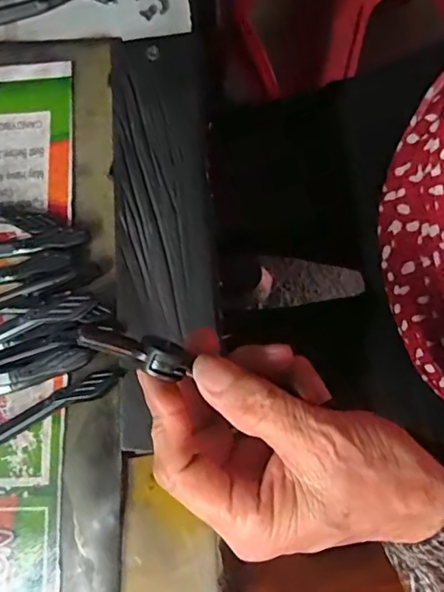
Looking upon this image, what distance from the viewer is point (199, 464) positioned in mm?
202

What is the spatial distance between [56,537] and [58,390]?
0.07 m

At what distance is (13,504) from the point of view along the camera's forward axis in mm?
268

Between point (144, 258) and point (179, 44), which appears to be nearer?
point (144, 258)

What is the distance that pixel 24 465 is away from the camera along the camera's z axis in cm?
27.3

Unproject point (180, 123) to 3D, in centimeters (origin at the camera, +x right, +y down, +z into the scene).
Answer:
(-2.3, -9.6, 31.7)

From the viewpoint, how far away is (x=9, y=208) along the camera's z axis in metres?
0.31

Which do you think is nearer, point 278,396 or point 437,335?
point 278,396

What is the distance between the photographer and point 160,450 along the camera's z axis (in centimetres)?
20.2

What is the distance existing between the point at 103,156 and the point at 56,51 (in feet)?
0.24

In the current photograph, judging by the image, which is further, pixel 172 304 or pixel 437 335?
pixel 437 335

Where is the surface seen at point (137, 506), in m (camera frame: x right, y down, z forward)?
(-0.042, 0.104, 0.263)

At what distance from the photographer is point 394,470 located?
0.20 m

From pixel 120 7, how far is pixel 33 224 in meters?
0.14

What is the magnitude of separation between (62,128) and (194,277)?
0.12 m

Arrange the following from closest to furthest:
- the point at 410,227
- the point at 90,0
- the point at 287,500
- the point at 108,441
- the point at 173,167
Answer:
the point at 287,500 → the point at 108,441 → the point at 173,167 → the point at 90,0 → the point at 410,227

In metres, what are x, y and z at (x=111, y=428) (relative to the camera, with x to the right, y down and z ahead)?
(-0.056, 0.067, 0.273)

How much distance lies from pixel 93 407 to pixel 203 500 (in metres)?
0.10

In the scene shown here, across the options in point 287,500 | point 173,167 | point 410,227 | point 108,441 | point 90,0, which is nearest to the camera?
point 287,500

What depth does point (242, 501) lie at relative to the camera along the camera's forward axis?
19.9 cm

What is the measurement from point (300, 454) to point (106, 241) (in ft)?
0.53

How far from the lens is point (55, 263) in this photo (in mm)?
291

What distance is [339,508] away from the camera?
19.6 centimetres
